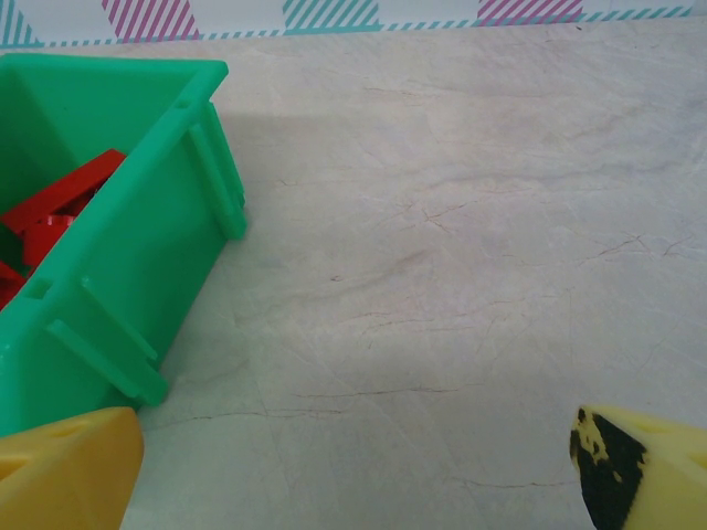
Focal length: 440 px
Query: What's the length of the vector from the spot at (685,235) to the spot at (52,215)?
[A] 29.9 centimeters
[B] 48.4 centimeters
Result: [A]
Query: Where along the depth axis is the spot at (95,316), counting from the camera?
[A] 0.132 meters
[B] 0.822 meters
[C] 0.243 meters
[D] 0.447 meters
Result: [A]
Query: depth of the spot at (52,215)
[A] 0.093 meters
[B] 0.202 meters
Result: [B]
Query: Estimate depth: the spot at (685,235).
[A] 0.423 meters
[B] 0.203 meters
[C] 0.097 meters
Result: [B]
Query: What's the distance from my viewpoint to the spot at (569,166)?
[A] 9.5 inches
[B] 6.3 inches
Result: [A]
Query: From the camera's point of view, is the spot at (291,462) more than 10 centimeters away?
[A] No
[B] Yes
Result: [B]
